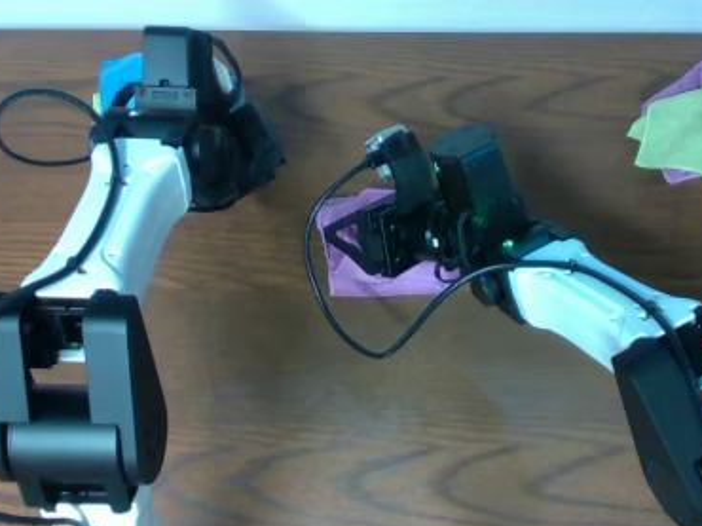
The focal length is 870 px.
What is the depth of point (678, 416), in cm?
51.1
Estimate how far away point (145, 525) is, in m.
0.611
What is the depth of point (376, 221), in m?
0.792
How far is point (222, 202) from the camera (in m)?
0.849
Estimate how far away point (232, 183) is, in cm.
81.8
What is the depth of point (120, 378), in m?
0.503
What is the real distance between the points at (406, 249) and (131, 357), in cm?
36.0
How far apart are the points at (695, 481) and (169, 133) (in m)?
0.446
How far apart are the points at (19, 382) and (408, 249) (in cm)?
39.7
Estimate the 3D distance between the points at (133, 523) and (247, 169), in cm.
37.8
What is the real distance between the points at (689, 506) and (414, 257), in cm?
38.7
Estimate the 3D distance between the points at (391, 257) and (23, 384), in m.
0.381
